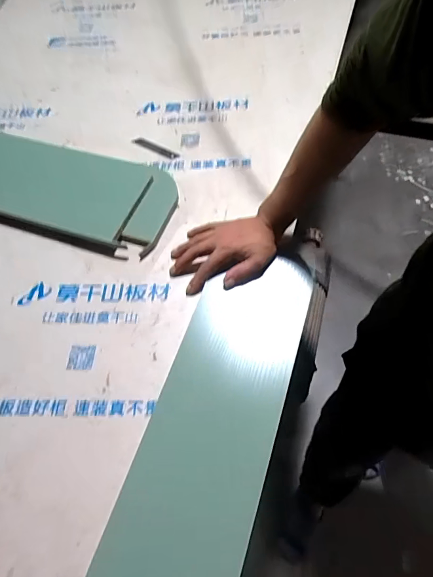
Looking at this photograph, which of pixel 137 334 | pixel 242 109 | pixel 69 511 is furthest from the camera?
pixel 242 109

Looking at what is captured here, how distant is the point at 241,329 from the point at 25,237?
1.722 feet

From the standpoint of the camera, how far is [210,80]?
1.005 metres

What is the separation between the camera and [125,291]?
0.547m

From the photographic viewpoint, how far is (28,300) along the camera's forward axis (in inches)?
21.66

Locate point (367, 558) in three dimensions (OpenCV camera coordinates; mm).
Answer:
(419, 747, 1010)

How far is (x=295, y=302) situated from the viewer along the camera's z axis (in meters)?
0.933

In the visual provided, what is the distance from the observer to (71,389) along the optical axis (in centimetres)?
48.0

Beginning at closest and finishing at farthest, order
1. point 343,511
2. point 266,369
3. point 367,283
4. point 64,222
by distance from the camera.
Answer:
point 64,222 → point 266,369 → point 343,511 → point 367,283

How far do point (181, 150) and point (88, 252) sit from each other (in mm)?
260

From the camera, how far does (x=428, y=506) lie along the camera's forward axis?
1.051 metres

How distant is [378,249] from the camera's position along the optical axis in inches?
62.08

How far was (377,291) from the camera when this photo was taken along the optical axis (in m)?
1.524

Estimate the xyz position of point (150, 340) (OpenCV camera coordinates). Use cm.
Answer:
(-8.8, 7.1, 50.5)

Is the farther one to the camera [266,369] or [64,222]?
[266,369]

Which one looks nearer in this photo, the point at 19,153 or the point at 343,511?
the point at 19,153

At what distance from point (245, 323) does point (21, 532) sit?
0.625m

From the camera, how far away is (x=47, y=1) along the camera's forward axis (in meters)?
0.949

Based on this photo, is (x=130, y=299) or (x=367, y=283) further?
(x=367, y=283)

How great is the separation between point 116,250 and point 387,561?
111.0cm

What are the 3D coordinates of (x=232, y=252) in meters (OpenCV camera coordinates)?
(0.023, -0.050, 0.513)

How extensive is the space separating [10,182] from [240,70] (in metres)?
0.685

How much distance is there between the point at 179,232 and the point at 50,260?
0.205m
